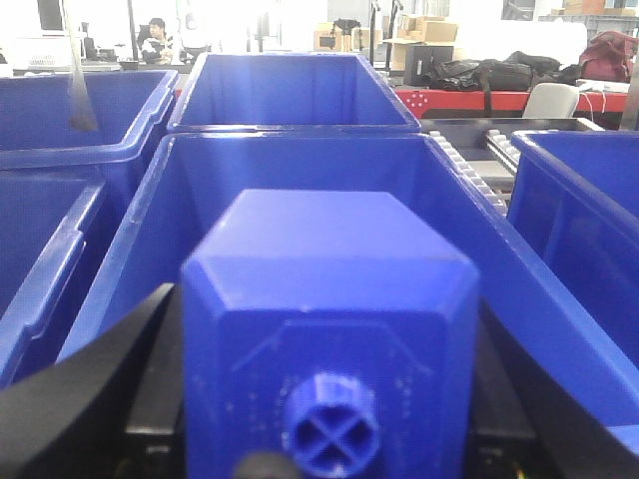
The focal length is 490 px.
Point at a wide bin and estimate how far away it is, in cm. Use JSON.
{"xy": [265, 92], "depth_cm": 106.3}
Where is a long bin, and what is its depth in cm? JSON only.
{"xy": [198, 172], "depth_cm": 64.3}
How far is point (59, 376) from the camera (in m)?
0.07
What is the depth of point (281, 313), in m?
0.06
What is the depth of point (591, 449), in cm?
6.6
